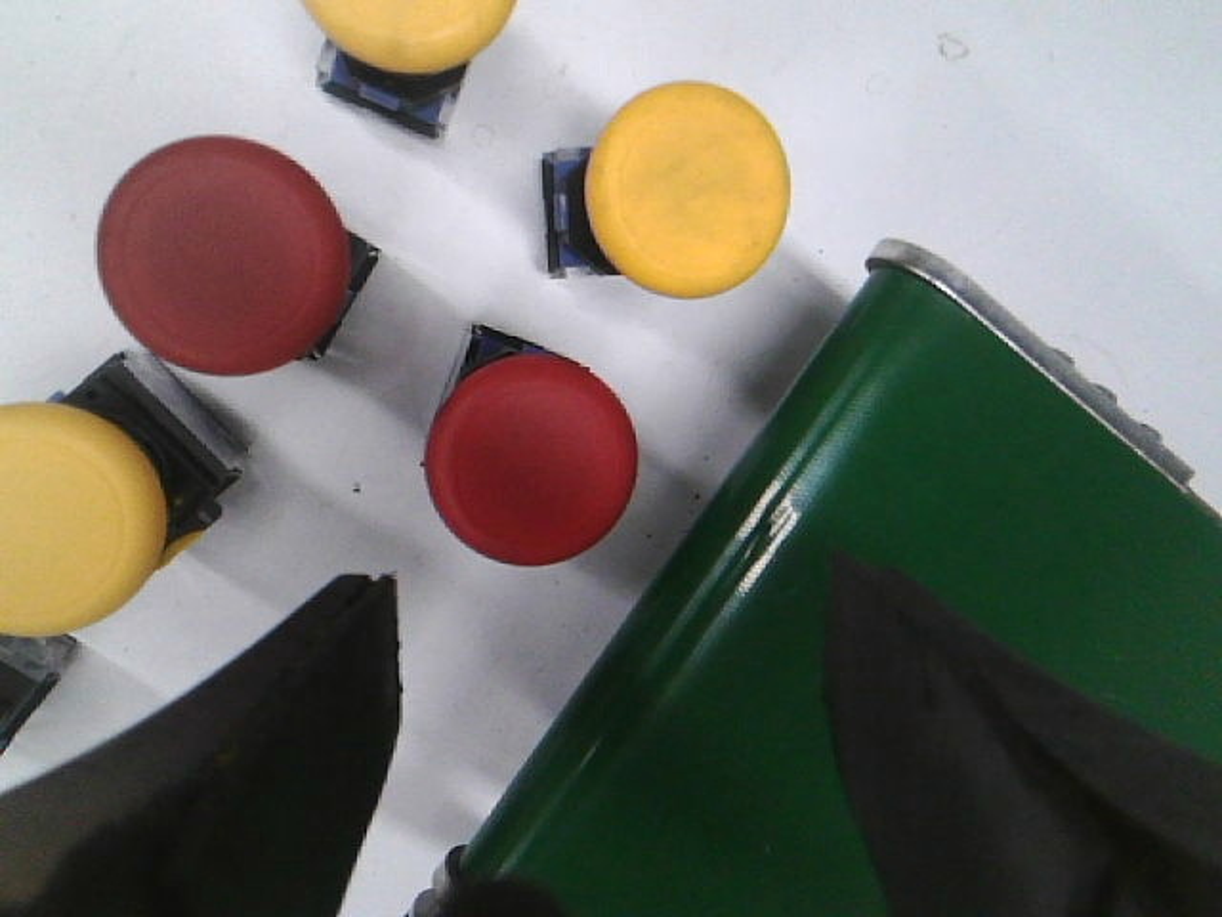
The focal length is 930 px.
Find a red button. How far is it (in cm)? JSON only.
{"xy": [222, 239], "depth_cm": 15.2}
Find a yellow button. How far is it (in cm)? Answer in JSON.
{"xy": [83, 497], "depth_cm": 15.2}
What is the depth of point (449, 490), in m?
0.165
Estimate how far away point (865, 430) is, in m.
0.185
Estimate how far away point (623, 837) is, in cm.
18.6
